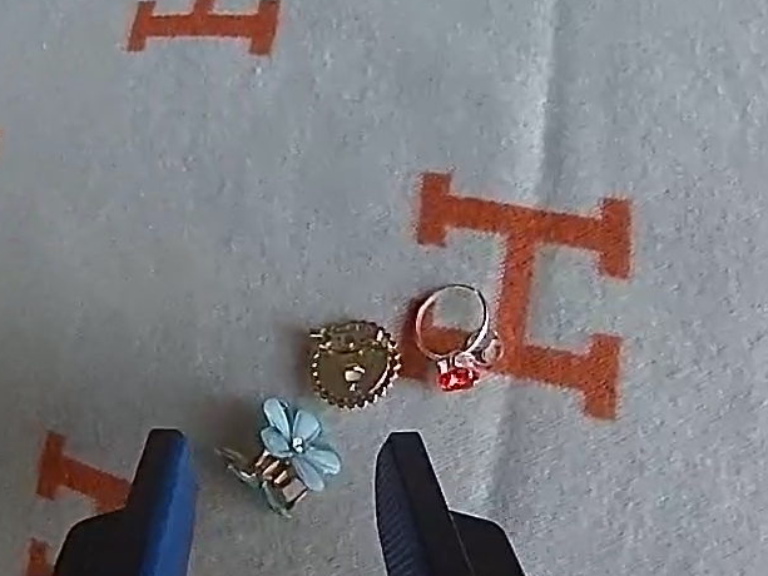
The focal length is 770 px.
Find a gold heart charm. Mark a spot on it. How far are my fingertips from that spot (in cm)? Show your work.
Where the fingertips would meet: at (283, 481), depth ≈ 12.9 cm
Gold heart charm: at (352, 363), depth ≈ 15.9 cm
Forward = object depth − fingertip depth = 15.9 − 12.9 = 3.0 cm
Right of the fingertips ≈ 1.5 cm
Down from the fingertips ≈ -1.7 cm
Straight-line distance = √(forward² + right² + down²) = √(3.0² + 1.5² + (-1.7)²) = 3.8 cm
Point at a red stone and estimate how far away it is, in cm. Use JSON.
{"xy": [459, 338], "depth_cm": 15.4}
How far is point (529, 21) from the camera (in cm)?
16.4
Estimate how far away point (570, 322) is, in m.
0.146
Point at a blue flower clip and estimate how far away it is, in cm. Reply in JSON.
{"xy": [290, 457], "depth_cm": 15.2}
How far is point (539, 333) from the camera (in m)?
0.148
